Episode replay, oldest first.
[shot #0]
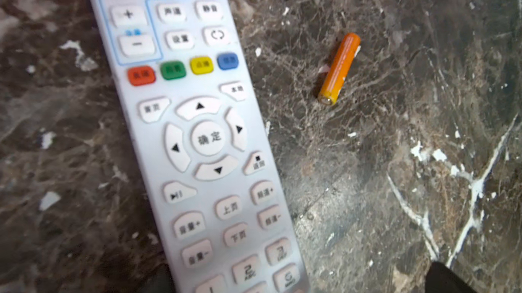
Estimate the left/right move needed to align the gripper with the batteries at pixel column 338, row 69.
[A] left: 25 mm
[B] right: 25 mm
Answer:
[B]
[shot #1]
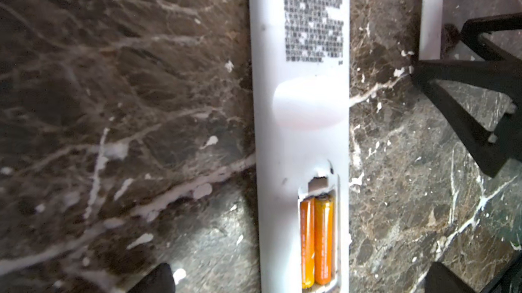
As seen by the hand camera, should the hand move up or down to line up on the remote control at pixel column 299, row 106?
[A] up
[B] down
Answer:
[A]
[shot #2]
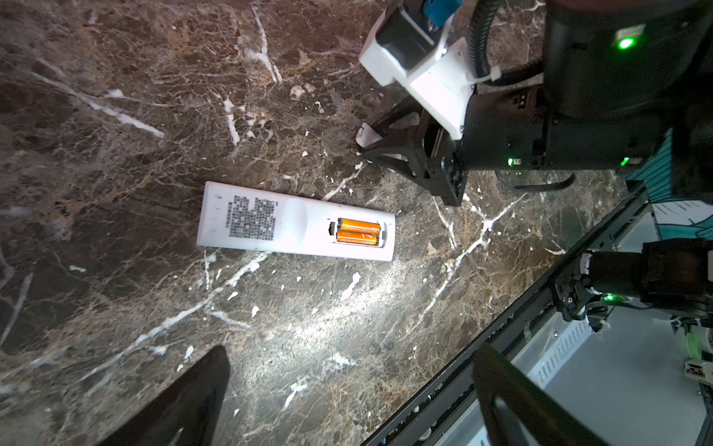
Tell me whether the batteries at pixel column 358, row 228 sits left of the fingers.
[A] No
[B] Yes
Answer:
[A]
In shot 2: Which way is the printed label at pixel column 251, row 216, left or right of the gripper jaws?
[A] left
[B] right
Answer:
[A]
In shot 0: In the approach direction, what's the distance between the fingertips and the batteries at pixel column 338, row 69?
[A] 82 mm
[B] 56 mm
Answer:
[A]
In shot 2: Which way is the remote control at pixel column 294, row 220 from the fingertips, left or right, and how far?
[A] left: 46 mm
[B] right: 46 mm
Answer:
[A]
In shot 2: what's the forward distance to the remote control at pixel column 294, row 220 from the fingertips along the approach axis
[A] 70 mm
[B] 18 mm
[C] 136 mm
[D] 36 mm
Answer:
[C]
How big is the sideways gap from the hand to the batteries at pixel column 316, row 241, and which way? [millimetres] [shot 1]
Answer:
Right: 11 mm.
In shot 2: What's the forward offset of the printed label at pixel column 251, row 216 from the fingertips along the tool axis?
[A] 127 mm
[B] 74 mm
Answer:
[A]
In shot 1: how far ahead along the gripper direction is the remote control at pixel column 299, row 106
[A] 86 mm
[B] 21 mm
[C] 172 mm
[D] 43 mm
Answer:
[D]
